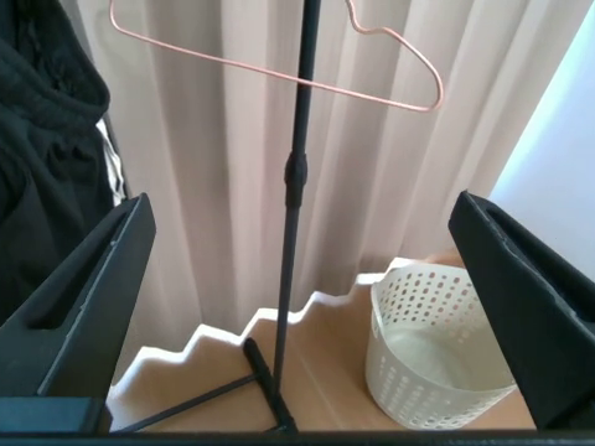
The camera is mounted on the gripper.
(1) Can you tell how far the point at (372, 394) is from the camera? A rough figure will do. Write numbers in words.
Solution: One thousand one hundred twenty-eight millimetres.
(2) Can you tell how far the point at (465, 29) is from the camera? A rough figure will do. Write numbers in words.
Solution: Eight hundred forty-five millimetres.
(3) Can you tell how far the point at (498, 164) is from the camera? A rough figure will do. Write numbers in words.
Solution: One thousand three hundred one millimetres.
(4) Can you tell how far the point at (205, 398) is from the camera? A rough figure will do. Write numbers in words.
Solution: One thousand eighty-five millimetres.
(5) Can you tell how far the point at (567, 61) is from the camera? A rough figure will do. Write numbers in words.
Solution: One thousand ninety-two millimetres.
